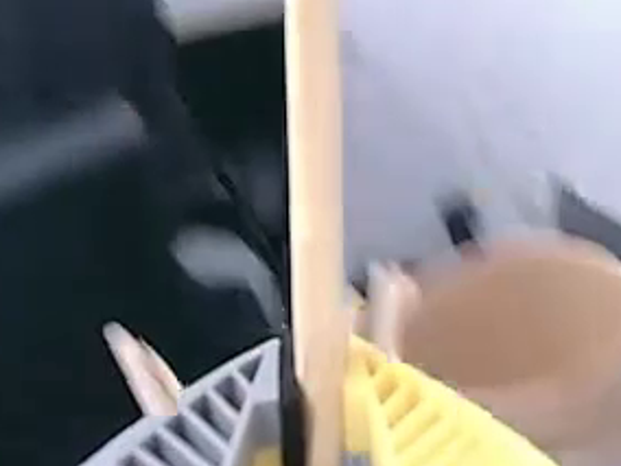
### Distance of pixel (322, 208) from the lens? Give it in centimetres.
11.8cm.

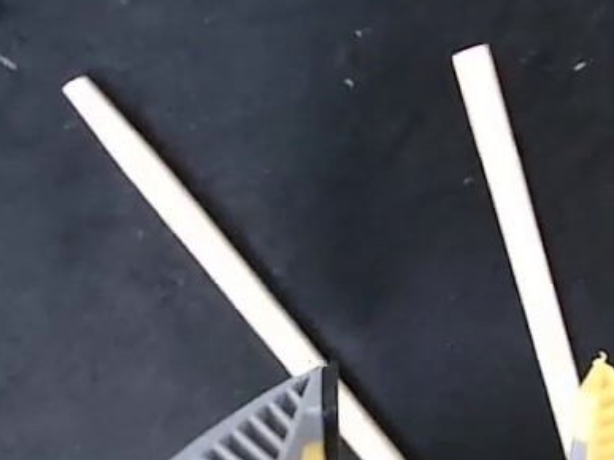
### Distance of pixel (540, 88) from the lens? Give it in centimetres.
11.8cm.

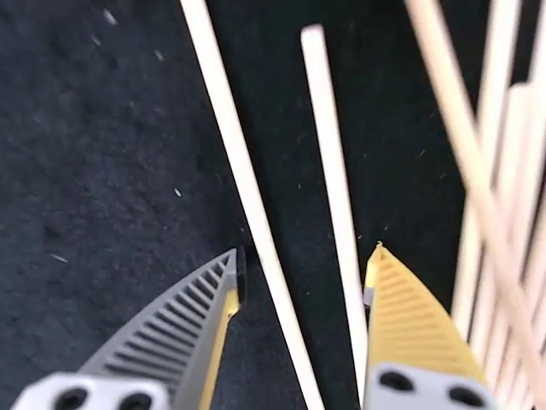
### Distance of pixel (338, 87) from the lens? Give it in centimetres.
10.6cm.

